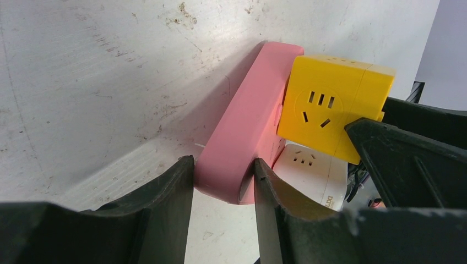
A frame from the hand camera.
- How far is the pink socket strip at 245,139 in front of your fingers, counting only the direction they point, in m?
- 0.008 m
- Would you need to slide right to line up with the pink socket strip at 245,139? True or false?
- true
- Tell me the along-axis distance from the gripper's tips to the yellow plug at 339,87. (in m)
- 0.033 m
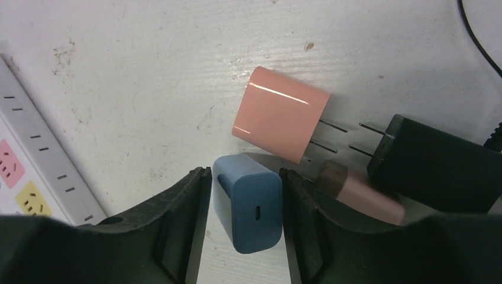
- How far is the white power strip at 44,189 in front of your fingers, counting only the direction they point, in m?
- 0.021 m
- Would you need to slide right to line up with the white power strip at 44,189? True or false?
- false
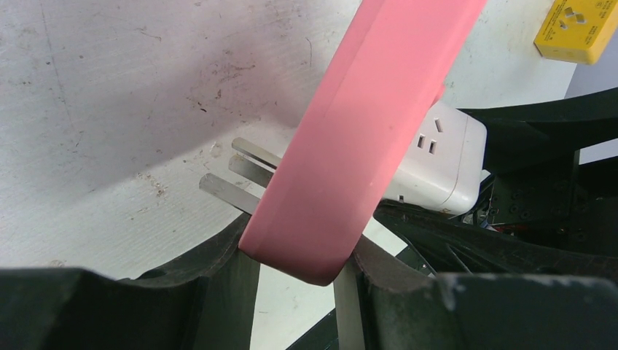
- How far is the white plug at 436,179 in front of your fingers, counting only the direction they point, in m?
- 0.013 m
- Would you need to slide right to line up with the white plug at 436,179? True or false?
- true
